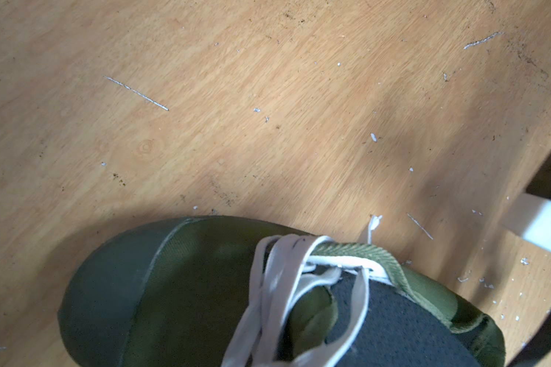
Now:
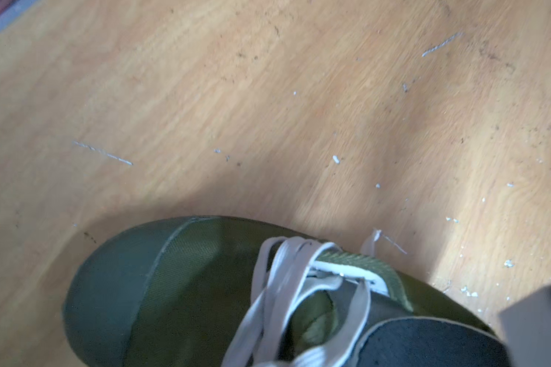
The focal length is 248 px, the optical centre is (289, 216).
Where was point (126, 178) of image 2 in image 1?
[161, 124]
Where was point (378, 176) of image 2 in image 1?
[413, 160]
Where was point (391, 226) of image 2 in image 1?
[420, 211]
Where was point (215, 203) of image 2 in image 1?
[251, 163]
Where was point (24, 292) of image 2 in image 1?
[45, 227]
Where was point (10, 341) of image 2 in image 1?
[27, 276]
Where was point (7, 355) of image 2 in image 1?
[23, 290]
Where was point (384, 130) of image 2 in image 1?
[422, 116]
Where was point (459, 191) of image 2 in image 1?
[486, 186]
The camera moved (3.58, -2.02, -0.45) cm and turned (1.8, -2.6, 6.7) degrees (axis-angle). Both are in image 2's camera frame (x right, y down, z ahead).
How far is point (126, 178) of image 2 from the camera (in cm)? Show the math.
Same point in image 1: (161, 124)
Lens distortion: small, but non-square pixels can throw off triangulation
Depth by eye ≈ 20.0 cm
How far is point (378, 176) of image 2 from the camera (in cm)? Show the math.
Same point in image 1: (413, 160)
Lens distortion: small
Without the rotation = (413, 160) rotated by (-1.8, 2.6, -6.7) degrees = (419, 152)
Shift in x = 419 - 378 = 41 px
Pixels from centre = 419 - 289 = 130 px
Depth = (focal length * move right - pixels from centre * move ahead) / shift = (248 * 3.58 - 130 * (-0.45)) / 41 = (887.84 - (-58.5)) / 41 = 946.34 / 41 = 23.1 cm
